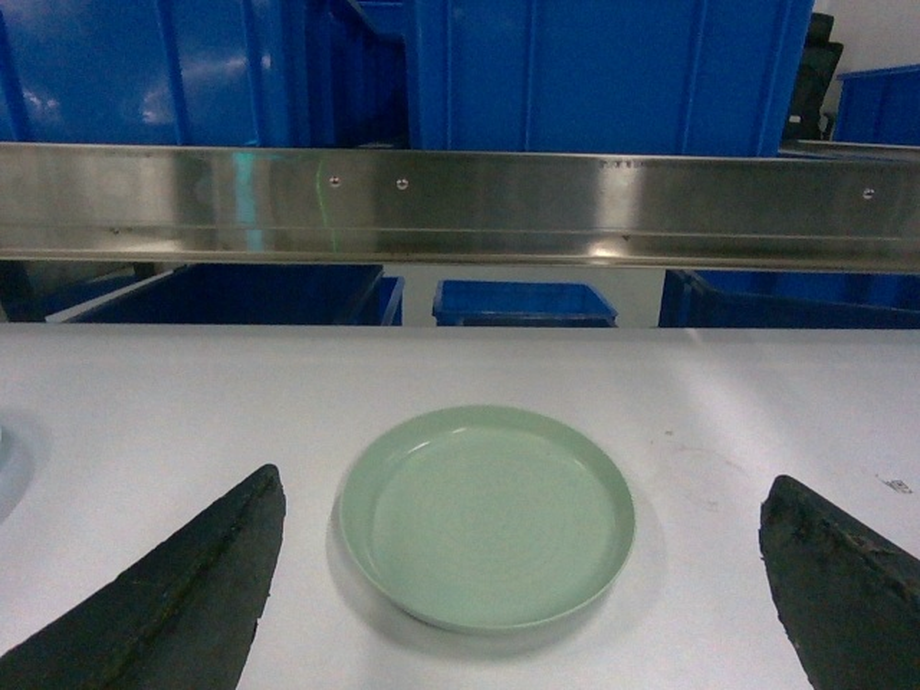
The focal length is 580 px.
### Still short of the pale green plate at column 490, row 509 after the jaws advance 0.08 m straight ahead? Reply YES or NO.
YES

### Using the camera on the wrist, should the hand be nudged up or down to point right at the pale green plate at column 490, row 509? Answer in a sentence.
For the fingers to point right at the pale green plate at column 490, row 509, the wrist-cam view says move down.

